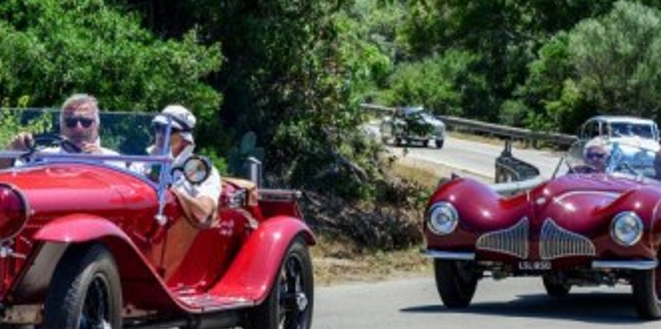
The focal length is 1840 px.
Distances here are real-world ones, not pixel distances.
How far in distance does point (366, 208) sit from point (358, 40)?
2811mm

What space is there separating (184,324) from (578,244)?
6.51 metres

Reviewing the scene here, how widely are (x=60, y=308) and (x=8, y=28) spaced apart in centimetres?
1537

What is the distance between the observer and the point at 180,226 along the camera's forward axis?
35.6 ft

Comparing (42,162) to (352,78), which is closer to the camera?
(42,162)

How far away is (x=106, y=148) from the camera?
1112 centimetres

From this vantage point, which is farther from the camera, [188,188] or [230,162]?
[230,162]

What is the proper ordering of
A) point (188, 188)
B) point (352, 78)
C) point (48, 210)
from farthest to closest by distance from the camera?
point (352, 78) > point (188, 188) > point (48, 210)

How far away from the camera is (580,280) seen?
16706 mm

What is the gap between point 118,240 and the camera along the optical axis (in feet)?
30.8

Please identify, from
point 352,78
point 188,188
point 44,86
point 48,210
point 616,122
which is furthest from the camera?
point 616,122

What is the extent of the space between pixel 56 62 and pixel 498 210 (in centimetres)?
832

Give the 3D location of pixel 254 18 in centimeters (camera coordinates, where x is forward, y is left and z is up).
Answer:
(2759, 114, 219)

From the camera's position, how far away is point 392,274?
23063mm

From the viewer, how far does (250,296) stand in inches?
439

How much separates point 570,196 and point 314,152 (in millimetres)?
13738

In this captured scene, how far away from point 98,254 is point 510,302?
9629mm

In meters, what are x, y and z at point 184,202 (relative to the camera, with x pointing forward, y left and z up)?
(10.86, 0.86, -0.22)

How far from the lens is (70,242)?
348 inches

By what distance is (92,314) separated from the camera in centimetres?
919

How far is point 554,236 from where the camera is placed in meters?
16.4

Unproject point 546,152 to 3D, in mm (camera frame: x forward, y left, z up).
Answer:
(68864, -8055, 449)

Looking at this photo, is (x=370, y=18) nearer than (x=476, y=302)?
No
